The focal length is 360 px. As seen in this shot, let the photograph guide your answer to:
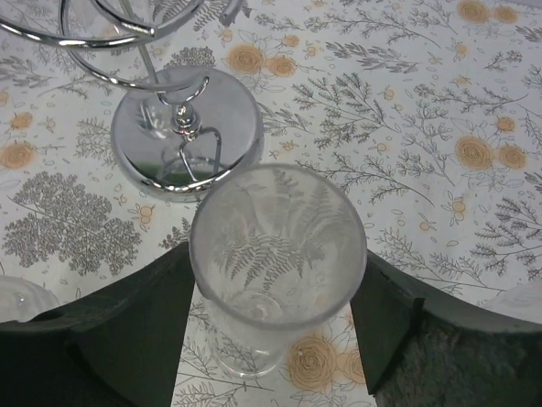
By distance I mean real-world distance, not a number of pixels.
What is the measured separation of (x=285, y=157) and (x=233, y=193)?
0.217 m

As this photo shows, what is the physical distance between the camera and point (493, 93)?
397mm

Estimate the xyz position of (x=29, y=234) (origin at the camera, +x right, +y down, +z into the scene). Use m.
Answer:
(-0.216, 0.027, 0.317)

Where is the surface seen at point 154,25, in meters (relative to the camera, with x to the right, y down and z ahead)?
(-0.055, -0.084, 0.169)

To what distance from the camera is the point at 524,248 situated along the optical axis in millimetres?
334

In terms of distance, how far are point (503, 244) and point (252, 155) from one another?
252 mm

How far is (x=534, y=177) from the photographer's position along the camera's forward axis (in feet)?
1.186

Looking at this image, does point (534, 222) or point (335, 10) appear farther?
point (335, 10)

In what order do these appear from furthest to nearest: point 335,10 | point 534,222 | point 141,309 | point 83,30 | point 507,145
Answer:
1. point 335,10
2. point 83,30
3. point 507,145
4. point 534,222
5. point 141,309

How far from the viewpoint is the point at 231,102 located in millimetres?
353

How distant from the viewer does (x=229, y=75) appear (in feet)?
1.203

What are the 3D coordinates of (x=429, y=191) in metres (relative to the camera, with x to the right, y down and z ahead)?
(0.156, -0.012, 0.351)

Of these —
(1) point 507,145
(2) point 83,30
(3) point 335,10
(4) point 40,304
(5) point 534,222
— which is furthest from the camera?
(3) point 335,10

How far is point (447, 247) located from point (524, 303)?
0.080 meters

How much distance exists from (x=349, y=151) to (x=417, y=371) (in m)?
0.302

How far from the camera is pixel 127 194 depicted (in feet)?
1.099

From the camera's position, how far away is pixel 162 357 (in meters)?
0.109

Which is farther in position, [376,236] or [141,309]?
[376,236]

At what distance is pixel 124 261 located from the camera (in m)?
0.312

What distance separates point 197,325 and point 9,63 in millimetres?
344

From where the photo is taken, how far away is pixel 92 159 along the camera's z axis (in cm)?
34.6

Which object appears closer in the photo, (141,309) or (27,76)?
(141,309)

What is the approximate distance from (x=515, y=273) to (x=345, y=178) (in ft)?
0.585
